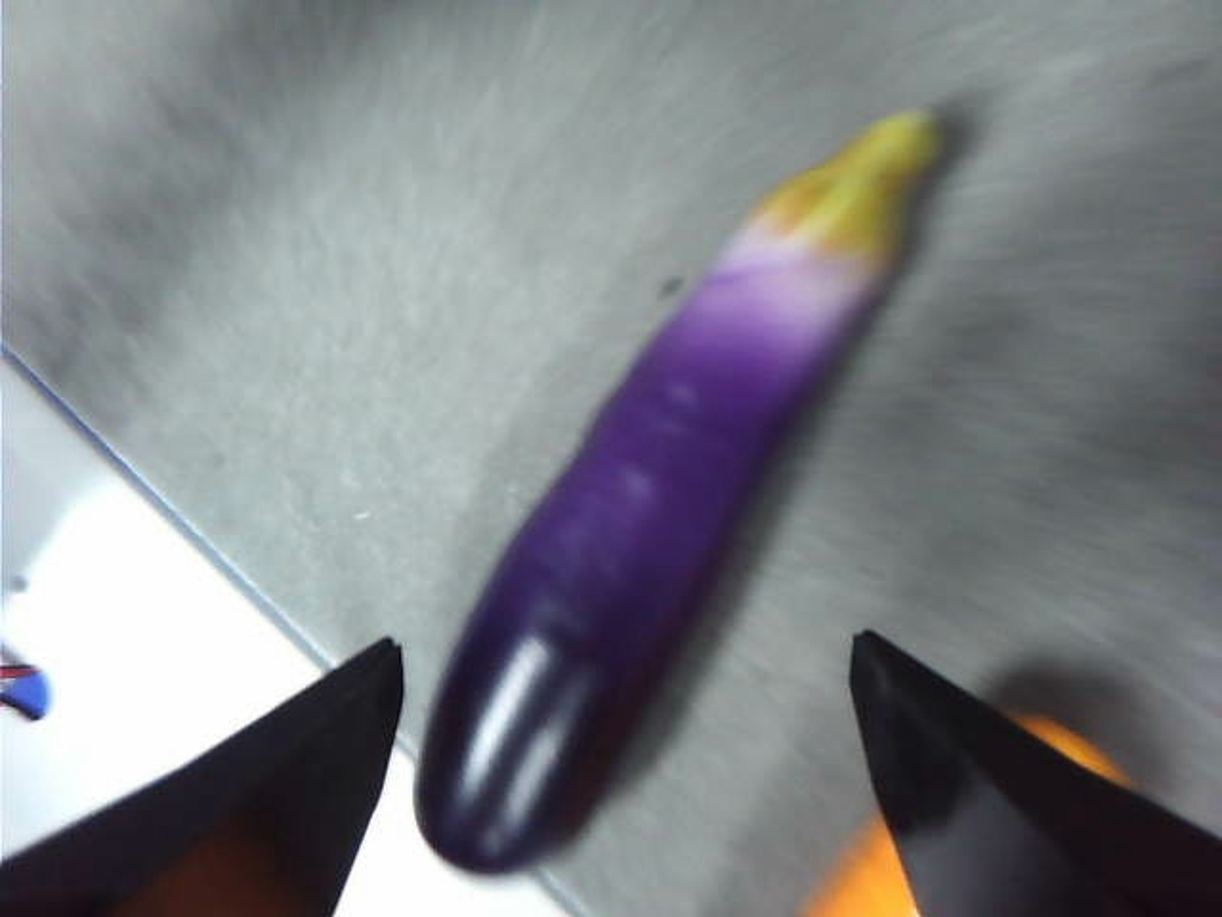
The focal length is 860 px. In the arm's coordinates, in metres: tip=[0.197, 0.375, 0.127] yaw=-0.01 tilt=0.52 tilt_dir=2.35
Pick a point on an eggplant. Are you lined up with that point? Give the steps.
Eggplant: at (650, 518)
Spot straight below the gripper: (775, 572)
Error right in the image ≈ -0.019 m
Error up in the image ≈ 0.016 m
Image right, in the arm's axes = (cos(yaw), sin(yaw)) = (cos(-0.01), sin(-0.01)) = (1.000, -0.010)
Image up, in the arm's axes = (-sin(yaw), cos(yaw)) = (0.010, 1.000)
Move = error right × image right + error up × image up = -0.019 × (1.000, -0.010) + 0.016 × (0.010, 1.000) = (-0.019, 0.016) m
Goal = tip + move = (0.197, 0.375) + (-0.019, 0.016) = (0.178, 0.391) m
Distance to move = √((-0.019)² + 0.016²) = 0.025 m
Lined up (within 0.02 m)? 0.025 ≥ 0.02, so no
